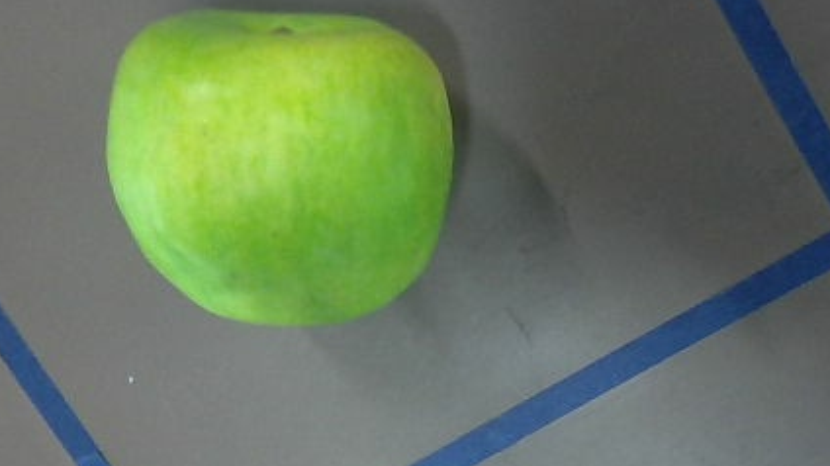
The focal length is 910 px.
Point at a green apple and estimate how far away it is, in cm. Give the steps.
Location: (280, 143)
Opposite edges: (109, 162), (451, 174)
Size in the image = sqrt((451 - 109)^2 + (174 - 162)^2) = 342 px
True size: about 7.7 cm
Depth = focal length * true size / size in the image = 910 * 7.7 / 342 = 20.5 cm
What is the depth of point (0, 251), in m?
0.270
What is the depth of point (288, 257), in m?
0.196
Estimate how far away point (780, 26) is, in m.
0.247
